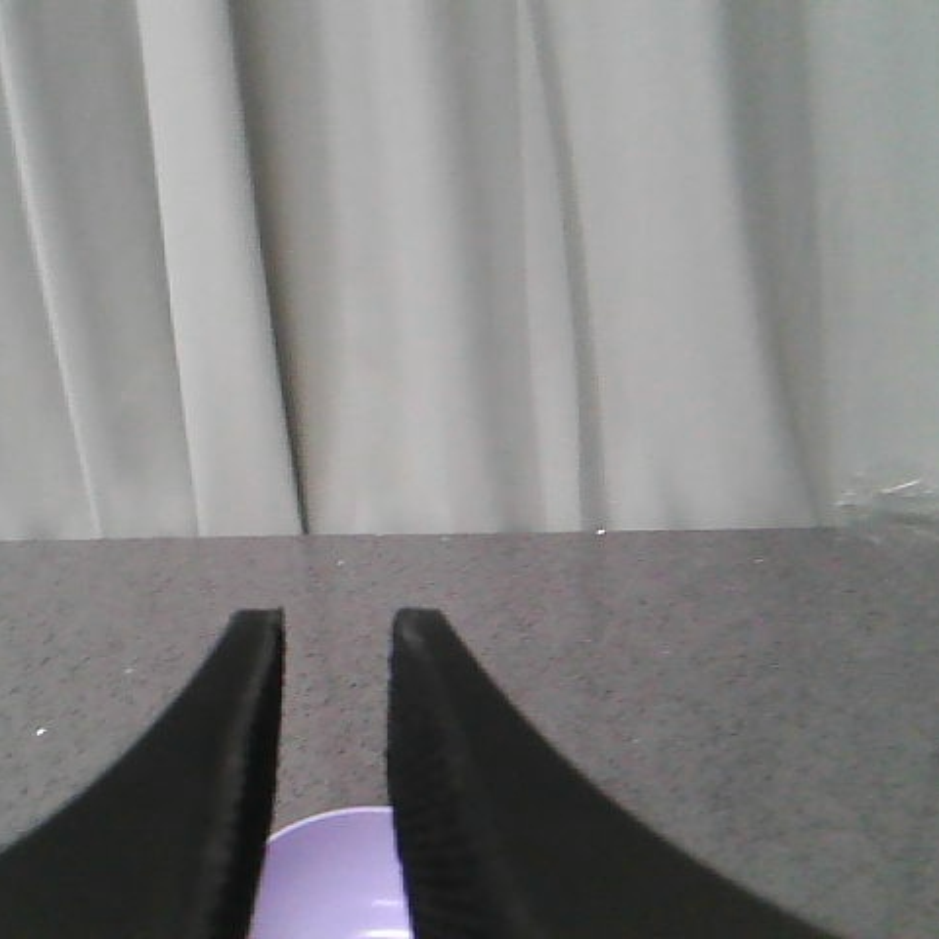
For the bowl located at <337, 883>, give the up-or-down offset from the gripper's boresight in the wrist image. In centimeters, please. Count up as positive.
-27
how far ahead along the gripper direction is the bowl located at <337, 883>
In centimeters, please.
24
